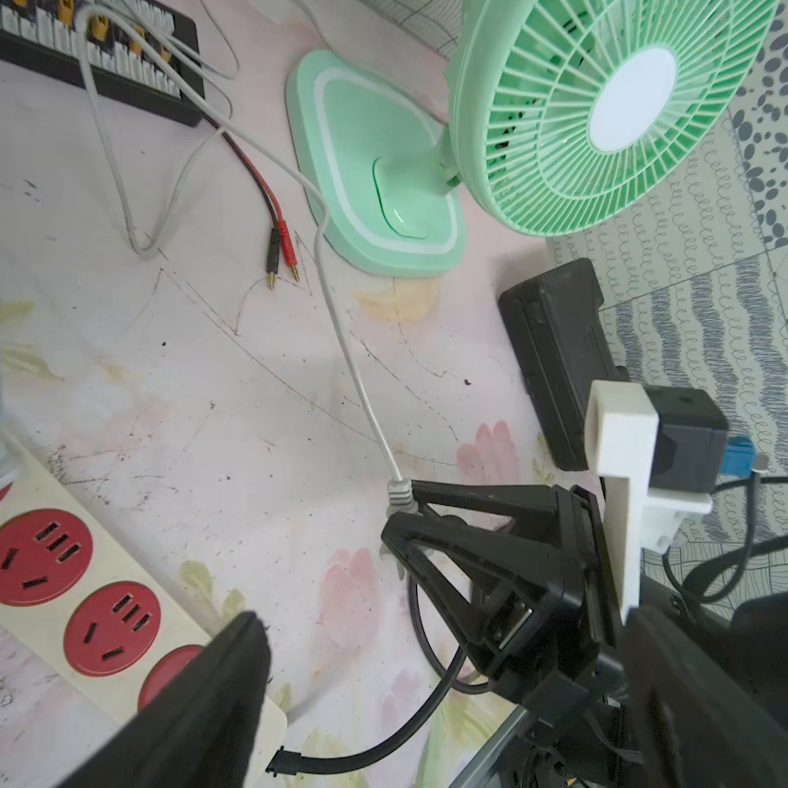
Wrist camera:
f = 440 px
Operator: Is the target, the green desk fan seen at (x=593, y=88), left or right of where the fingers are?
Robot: Right.
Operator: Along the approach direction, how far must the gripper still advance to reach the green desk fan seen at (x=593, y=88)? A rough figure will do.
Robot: Approx. 10 inches.
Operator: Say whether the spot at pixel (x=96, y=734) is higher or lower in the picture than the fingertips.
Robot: Lower.
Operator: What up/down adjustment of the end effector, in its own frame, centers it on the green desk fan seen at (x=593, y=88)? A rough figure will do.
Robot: Up by 5 inches.
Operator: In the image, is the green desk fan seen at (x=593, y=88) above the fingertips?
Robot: Yes.
